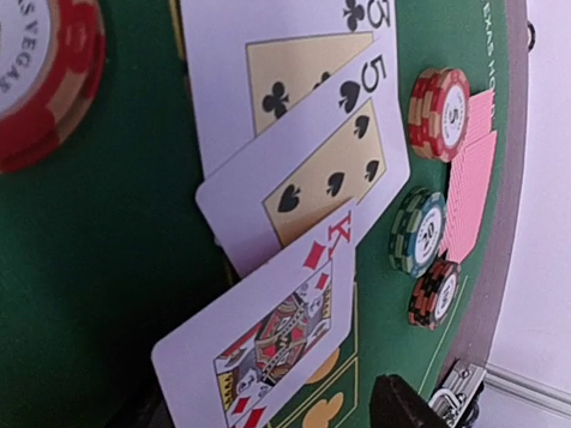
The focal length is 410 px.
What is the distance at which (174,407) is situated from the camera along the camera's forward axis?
0.090 m

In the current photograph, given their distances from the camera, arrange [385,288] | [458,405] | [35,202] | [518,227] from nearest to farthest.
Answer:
[35,202] < [385,288] < [458,405] < [518,227]

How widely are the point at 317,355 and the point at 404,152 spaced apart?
8.5 centimetres

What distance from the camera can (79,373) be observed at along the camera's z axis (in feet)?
0.258

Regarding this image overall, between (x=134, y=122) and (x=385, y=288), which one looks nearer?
(x=134, y=122)

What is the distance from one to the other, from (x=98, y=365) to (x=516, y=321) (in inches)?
24.33

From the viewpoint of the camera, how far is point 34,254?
0.066 m

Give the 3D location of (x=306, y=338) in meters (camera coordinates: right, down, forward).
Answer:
(0.007, 0.039, 0.124)

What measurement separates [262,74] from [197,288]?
5.5 cm

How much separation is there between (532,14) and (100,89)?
427 millimetres

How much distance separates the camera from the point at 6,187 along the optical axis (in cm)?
5.9

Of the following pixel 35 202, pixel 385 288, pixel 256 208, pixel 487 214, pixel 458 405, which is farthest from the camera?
pixel 458 405

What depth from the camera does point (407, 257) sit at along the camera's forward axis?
16.5 centimetres

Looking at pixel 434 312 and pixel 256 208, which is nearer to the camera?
pixel 256 208

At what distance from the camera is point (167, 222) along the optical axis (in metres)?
0.087

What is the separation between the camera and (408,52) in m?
0.144

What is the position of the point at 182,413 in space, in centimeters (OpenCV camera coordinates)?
(-2.4, 4.9, 8.9)

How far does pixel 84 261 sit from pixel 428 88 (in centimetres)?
13.5

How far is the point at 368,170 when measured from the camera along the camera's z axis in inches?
5.57

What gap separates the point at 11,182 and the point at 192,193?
4.0 cm

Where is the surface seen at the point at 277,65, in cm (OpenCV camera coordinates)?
(-0.2, -3.7, 9.8)

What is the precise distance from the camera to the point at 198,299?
9.9 centimetres

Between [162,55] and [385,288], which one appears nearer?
[162,55]
